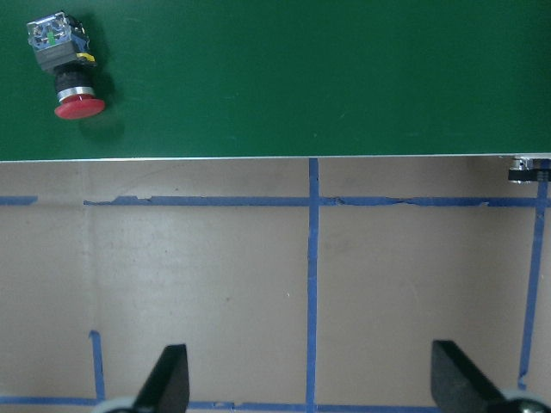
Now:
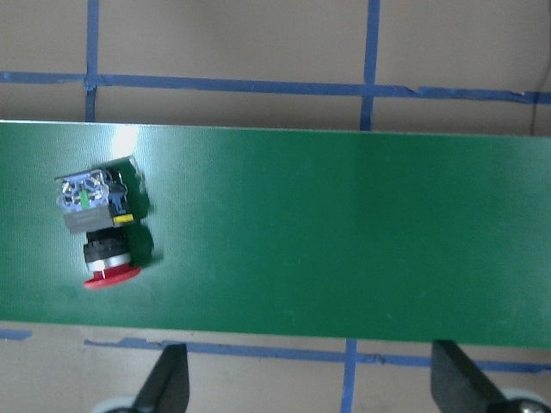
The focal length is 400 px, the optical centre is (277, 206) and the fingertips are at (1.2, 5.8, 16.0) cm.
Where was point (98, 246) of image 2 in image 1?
[65, 77]
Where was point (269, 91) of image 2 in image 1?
out of view
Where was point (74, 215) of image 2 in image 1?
[44, 52]
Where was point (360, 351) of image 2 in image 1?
[322, 195]
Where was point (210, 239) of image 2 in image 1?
[161, 78]
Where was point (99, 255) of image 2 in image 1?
[66, 85]
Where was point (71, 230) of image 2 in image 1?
[43, 67]
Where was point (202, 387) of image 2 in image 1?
[189, 236]
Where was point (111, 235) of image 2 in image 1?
[76, 69]
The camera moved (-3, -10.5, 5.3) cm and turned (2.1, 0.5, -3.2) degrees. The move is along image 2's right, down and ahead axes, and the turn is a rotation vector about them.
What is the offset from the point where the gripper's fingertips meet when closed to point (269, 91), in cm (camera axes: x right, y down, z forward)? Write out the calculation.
Match in image 1: out of view, so can't triangulate
Depth by eye ≈ 34.8 cm
Right of the camera = (x - centre x) * depth / focal length = (269 - 277) * 34.8 / 400 = -0.7 cm
Down from the camera = (y - centre y) * depth / focal length = (91 - 206) * 34.8 / 400 = -10.0 cm
From the fingertips = (right, down, depth) - fingertips = (-0.7, -10.0, 34.8) - (1.2, 5.8, 16.0) = (-1.9, -15.8, 18.8) cm
If I closed now, would that point be between the fingertips? no
